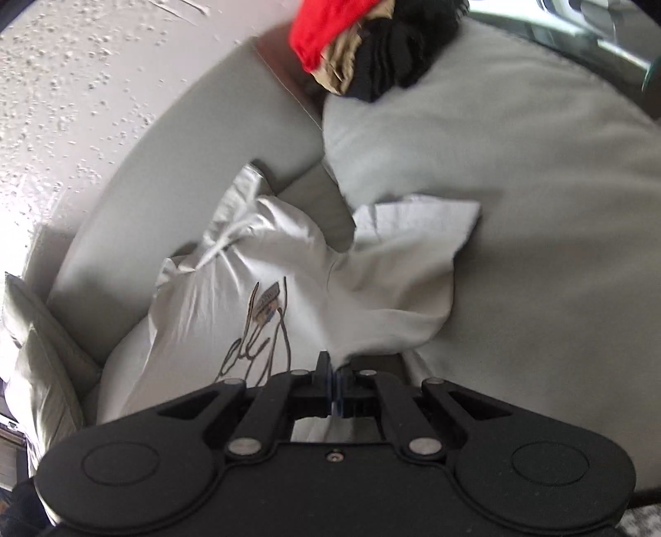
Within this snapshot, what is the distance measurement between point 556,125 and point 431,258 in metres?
0.119

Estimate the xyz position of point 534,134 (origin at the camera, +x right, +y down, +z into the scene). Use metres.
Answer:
(0.120, -0.091, 0.141)

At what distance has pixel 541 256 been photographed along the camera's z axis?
0.124 m

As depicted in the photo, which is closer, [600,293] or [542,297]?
[600,293]

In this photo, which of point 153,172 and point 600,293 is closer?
point 600,293

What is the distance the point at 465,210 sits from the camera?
16.4 centimetres

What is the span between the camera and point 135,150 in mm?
448

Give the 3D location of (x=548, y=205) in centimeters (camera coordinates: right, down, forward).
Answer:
(10.9, -4.1, 12.7)

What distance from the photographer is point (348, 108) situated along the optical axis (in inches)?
12.59

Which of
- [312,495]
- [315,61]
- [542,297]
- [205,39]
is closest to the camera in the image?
[312,495]

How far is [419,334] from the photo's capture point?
0.462 ft

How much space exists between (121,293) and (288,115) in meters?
0.547

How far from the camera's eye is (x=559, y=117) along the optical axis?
0.130 m

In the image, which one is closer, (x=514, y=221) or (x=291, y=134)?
(x=514, y=221)

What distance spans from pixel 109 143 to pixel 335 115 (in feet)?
1.773

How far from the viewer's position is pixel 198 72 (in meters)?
0.450

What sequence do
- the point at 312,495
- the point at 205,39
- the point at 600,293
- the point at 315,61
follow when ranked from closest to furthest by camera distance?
the point at 312,495, the point at 600,293, the point at 315,61, the point at 205,39

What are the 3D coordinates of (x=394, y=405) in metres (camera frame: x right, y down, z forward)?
(0.015, 0.031, 0.075)

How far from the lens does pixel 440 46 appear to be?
230 mm

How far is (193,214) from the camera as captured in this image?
0.505 metres

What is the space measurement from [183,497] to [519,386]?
0.134 meters

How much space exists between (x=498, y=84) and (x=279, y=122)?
349 millimetres

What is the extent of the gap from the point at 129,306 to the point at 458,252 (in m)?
0.724
